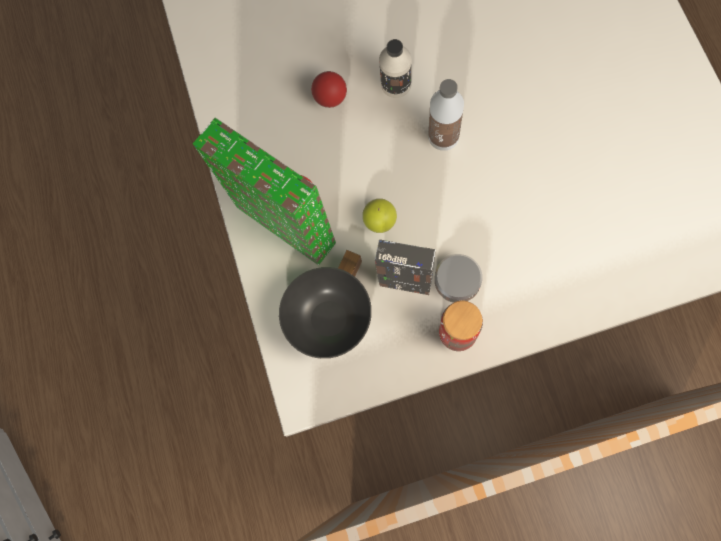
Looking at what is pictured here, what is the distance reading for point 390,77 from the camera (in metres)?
1.337

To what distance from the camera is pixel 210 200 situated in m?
2.379

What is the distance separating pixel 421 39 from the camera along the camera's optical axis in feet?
4.725

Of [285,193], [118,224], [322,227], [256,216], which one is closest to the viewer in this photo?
[285,193]

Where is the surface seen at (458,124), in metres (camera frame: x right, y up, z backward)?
(0.177, 0.264, -1.287)

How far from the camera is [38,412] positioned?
2235 mm

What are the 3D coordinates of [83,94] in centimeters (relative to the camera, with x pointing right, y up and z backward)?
(-97.1, 61.7, -251.6)

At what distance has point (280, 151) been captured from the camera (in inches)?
55.02

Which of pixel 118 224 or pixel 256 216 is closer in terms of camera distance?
pixel 256 216

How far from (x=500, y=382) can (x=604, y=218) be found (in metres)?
0.949

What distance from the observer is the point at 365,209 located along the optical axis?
1303 mm

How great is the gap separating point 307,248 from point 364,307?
0.147 meters

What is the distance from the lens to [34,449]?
2207mm

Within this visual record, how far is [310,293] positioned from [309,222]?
20.5 centimetres

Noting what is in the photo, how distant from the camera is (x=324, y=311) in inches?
51.36

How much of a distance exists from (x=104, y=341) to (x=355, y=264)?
4.265ft

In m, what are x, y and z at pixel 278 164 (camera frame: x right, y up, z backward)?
(-0.123, 0.159, -1.076)

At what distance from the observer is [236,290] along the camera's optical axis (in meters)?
2.292

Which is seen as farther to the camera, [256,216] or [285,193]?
[256,216]

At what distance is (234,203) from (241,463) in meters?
1.078

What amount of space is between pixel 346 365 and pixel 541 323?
1.172 feet

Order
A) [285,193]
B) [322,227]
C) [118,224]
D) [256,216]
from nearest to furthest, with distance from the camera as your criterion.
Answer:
1. [285,193]
2. [322,227]
3. [256,216]
4. [118,224]
